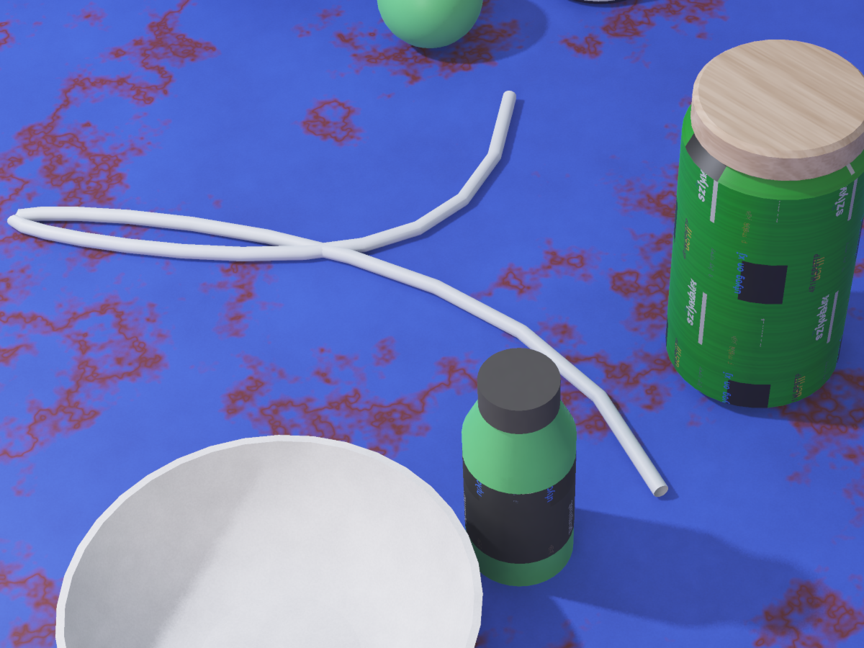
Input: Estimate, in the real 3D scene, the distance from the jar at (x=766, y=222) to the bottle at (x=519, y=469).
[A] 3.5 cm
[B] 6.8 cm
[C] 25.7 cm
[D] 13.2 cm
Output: [D]
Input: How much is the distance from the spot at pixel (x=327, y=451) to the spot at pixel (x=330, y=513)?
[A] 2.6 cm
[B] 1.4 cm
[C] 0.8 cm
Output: [A]
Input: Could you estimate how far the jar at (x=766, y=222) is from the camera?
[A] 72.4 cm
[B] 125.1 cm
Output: [A]
